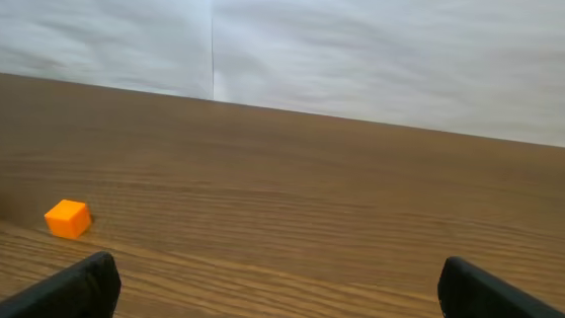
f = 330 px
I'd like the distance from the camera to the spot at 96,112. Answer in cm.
57
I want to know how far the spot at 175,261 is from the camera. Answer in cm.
31
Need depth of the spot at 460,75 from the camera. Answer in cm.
57
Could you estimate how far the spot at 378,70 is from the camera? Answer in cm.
58
